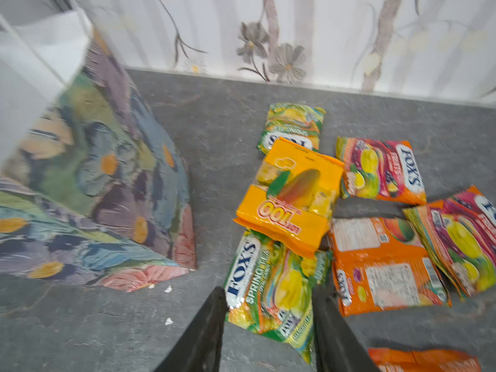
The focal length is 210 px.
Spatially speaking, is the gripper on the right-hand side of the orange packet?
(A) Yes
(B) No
(B) No
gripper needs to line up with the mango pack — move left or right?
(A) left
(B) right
(B) right
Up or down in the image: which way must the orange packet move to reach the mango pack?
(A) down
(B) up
(B) up
